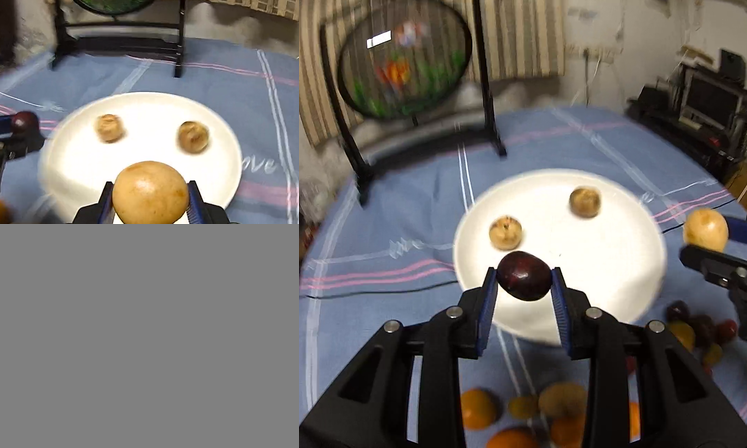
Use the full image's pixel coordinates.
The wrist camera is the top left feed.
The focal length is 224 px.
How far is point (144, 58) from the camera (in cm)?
57.0
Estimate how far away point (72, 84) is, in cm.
46.3
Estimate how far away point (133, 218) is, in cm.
9.6
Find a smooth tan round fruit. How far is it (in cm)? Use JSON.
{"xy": [151, 197], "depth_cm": 9.5}
